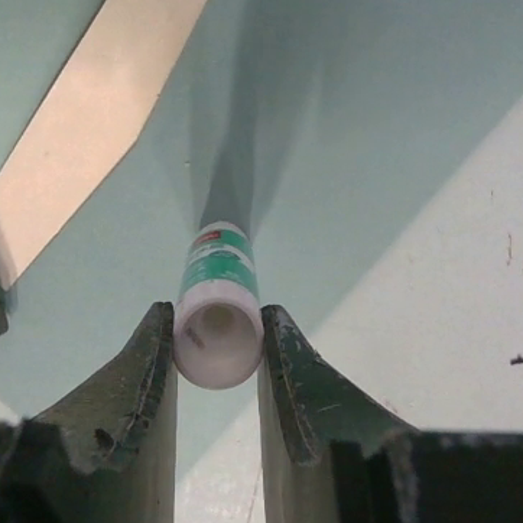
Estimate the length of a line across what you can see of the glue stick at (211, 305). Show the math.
Physical span ≈ 1.6 cm
Opposite edges: (178, 305), (257, 305)
Span in the image = 257 - 178 = 79 px
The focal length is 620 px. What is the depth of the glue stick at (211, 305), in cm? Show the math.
Depth = focal length × physical span / span in the image = 620 × 1.6 / 79 = 12.6 cm
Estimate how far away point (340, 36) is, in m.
0.173
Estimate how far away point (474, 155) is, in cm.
17.4
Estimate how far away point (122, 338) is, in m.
0.209
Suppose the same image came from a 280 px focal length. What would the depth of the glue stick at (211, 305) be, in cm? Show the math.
Depth = focal length × physical span / span in the image = 280 × 1.6 / 79 = 5.7 cm
